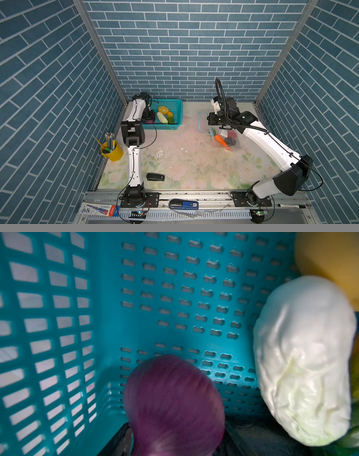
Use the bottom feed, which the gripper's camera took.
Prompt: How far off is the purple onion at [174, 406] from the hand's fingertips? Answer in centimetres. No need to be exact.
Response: 4 cm.

